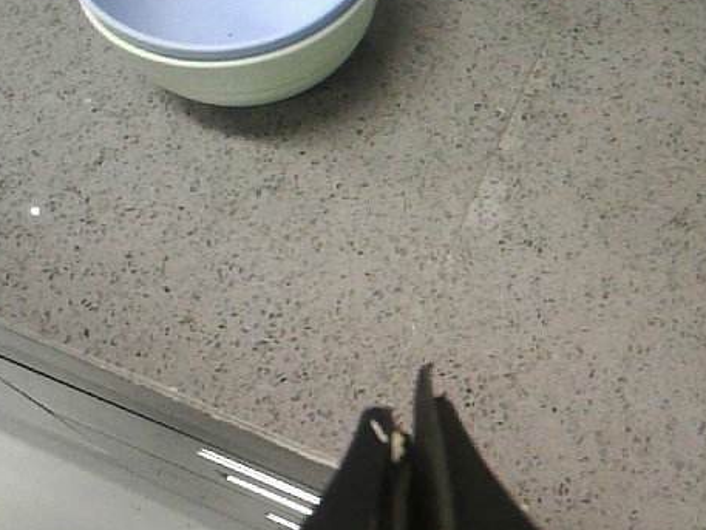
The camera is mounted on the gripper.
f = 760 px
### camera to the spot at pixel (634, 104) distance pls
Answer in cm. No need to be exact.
Estimated at 34 cm.

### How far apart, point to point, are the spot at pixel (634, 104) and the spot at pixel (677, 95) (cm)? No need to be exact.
~2 cm

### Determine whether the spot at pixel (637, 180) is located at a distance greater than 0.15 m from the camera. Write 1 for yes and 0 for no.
1

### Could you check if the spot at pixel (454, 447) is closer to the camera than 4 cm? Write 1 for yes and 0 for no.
0

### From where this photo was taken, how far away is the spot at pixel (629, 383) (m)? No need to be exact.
About 0.28 m.

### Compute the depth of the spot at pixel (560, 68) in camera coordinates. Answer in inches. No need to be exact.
Around 14 in.

